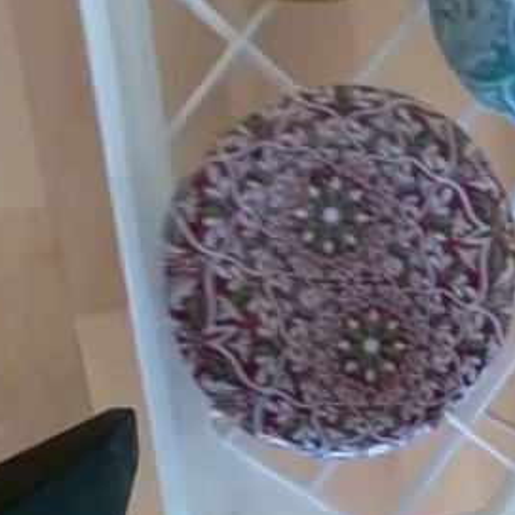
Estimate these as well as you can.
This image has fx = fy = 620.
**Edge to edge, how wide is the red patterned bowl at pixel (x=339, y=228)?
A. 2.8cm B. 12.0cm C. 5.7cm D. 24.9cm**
C.

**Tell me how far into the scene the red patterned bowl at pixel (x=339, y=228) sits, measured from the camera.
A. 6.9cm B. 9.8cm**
B.

